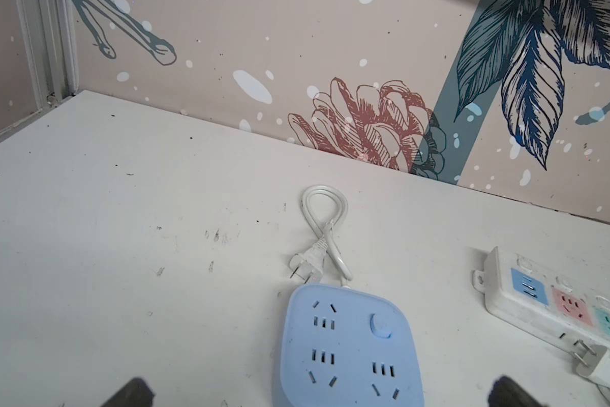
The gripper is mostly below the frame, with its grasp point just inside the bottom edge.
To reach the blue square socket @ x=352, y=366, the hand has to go right.
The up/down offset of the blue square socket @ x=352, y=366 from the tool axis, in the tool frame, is 10.7 cm down.
